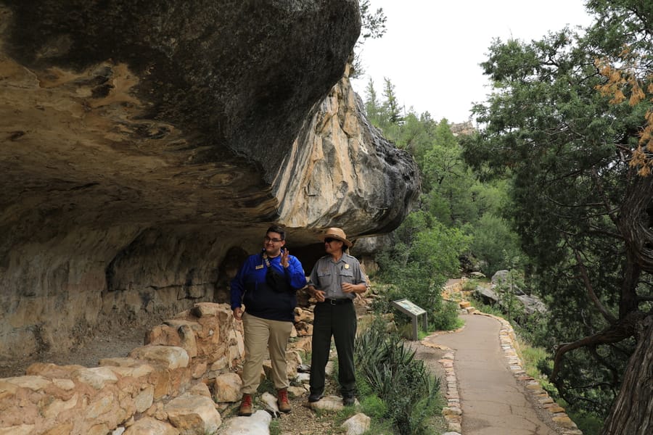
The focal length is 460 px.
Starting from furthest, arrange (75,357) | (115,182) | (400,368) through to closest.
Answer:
1. (400,368)
2. (75,357)
3. (115,182)

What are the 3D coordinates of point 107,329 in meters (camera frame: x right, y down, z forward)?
(-2.40, 1.23, 5.01)

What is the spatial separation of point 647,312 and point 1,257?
251 inches

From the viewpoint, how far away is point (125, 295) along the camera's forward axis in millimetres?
5395

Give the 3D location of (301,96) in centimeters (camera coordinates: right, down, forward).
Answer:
(-16, -79, 296)

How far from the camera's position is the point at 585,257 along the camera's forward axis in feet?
23.1

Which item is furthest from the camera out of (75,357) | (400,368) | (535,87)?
(535,87)

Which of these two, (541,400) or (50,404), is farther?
(541,400)

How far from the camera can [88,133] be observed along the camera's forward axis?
2.52 metres

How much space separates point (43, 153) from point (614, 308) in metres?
8.16

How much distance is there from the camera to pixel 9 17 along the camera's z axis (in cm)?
164

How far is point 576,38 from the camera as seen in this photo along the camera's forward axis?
7.48 metres

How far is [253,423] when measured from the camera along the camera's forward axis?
3.46 metres

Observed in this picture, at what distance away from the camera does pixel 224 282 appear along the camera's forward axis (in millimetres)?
7836

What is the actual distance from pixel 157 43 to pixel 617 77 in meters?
3.60

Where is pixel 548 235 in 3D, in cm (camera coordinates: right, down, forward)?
(355, 29, 731)

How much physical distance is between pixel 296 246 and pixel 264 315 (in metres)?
5.88

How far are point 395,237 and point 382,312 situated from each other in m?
5.74

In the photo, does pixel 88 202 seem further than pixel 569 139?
No

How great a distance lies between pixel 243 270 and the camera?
3768 millimetres

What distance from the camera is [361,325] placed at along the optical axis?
9258mm

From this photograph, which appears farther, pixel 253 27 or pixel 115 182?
pixel 115 182

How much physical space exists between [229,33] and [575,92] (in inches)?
231
